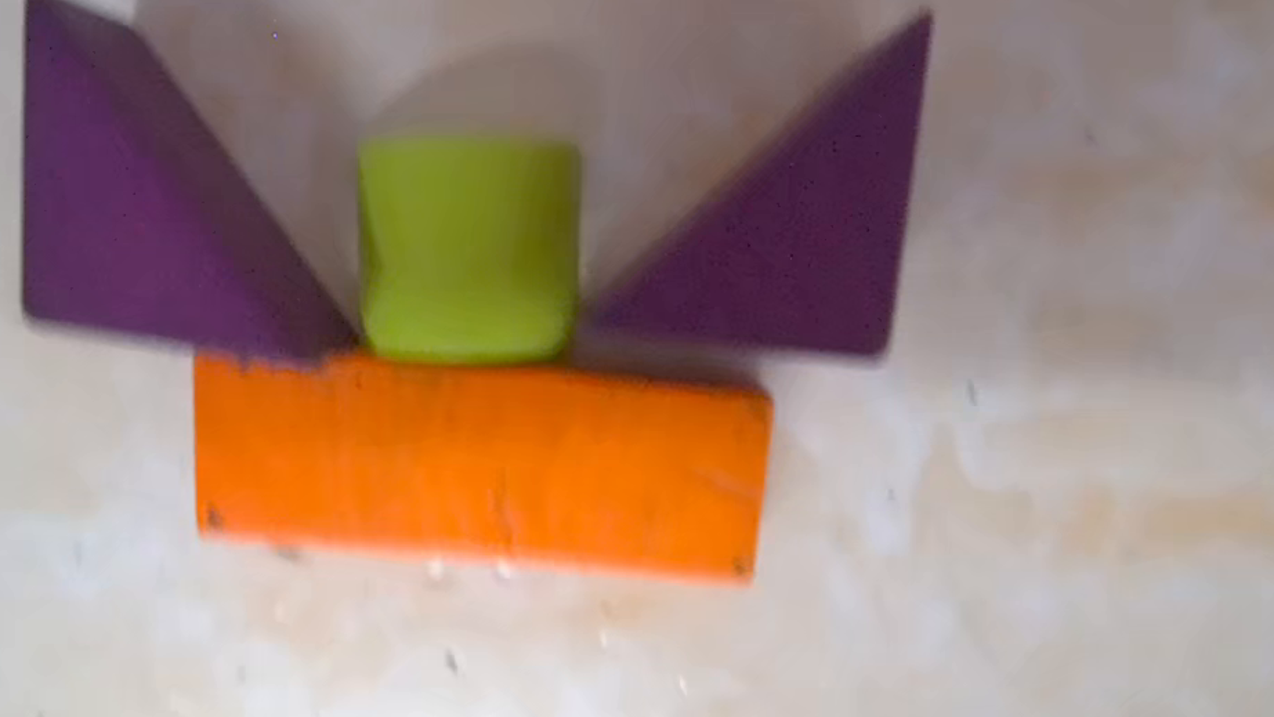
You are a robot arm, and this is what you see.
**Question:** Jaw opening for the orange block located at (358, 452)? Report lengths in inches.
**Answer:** 1.1 inches

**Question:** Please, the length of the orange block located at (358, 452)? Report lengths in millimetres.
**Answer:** 88 millimetres

